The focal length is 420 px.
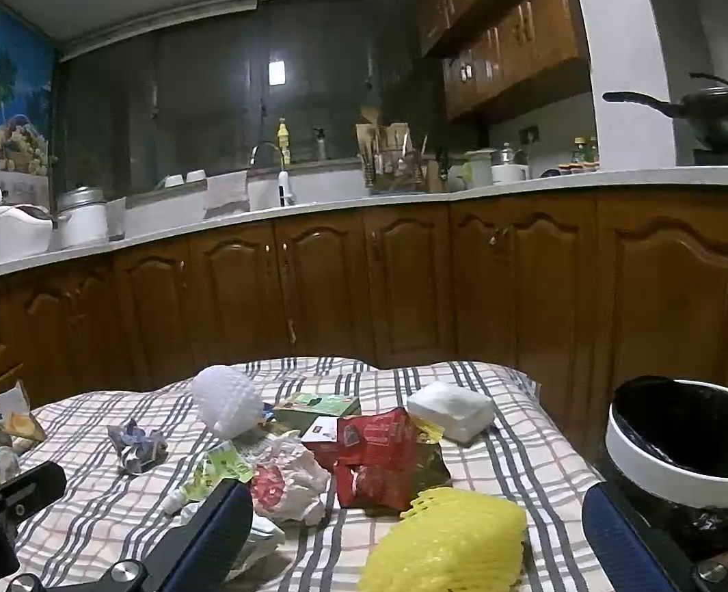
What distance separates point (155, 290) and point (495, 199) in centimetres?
132.0

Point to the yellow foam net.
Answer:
[443,569]

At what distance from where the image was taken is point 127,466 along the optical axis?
37.3cm

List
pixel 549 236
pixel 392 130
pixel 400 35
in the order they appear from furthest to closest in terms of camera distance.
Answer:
pixel 400 35
pixel 392 130
pixel 549 236

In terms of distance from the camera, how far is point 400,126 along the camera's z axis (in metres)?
2.039

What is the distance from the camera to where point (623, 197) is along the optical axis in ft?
2.365

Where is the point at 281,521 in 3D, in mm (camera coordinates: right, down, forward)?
(-65, 164, 278)

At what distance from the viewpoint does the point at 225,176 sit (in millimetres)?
2044

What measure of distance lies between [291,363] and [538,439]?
23.17 inches

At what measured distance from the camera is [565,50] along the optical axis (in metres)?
1.143

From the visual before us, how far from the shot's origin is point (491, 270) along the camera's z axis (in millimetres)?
1394

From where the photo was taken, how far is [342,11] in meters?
2.158

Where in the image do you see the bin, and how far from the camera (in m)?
(700, 442), 0.345 m

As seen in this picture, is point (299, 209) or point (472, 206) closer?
point (472, 206)

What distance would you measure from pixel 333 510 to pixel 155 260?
60.53 inches

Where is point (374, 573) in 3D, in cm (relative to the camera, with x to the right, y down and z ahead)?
(0.2, 14.4, 18.6)

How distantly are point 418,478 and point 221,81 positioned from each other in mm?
2476

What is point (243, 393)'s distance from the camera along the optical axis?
1.247 ft

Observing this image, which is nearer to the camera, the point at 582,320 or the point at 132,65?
the point at 582,320
